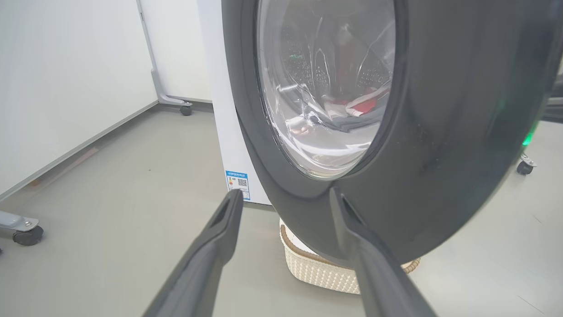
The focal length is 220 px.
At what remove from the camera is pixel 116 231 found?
0.629 meters

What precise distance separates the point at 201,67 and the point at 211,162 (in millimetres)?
520

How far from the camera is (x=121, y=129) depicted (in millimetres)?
1147

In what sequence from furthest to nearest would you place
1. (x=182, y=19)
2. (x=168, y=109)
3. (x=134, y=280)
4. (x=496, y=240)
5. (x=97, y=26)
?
(x=168, y=109)
(x=182, y=19)
(x=97, y=26)
(x=496, y=240)
(x=134, y=280)

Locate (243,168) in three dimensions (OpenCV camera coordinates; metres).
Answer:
(-0.105, 0.029, 0.625)

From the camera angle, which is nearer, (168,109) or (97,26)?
(97,26)

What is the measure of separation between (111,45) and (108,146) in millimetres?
442

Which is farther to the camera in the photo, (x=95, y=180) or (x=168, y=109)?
(x=168, y=109)

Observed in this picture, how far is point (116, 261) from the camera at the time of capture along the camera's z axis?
1.795ft

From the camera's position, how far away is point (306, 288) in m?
0.506

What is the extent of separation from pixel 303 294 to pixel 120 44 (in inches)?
48.32

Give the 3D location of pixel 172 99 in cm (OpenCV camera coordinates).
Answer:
(-60.3, -32.5, 124.9)

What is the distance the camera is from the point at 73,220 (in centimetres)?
65.1

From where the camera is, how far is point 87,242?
1.934 feet

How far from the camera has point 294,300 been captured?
0.483 meters

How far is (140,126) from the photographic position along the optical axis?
117.9cm

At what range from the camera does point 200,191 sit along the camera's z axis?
0.779 meters

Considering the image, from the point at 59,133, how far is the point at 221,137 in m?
0.715

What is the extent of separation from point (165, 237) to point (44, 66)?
2.388 ft

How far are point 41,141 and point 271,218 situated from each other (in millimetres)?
852

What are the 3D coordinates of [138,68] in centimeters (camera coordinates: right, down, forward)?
(-70.0, -44.3, 110.2)

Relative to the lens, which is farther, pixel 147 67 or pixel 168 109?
pixel 168 109

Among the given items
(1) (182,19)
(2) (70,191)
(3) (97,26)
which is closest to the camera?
(2) (70,191)
